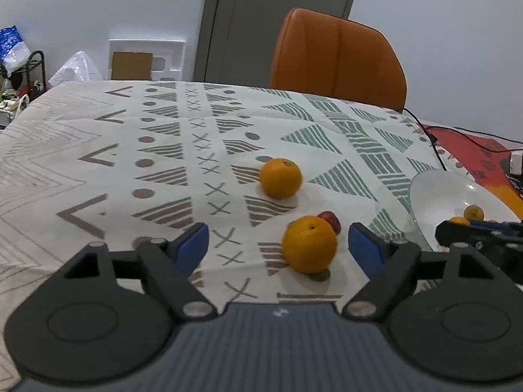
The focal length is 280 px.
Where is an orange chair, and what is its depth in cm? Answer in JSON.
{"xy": [335, 60], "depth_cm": 77.4}
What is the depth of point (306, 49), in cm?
68.8
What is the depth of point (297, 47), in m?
0.660
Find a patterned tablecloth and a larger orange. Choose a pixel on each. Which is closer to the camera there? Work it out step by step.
Patterned tablecloth: at (94, 143), depth ≈ 25.2 cm
Larger orange: at (308, 243), depth ≈ 18.3 cm
Comparison: 18.3 < 25.2
Answer: larger orange
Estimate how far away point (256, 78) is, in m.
1.690
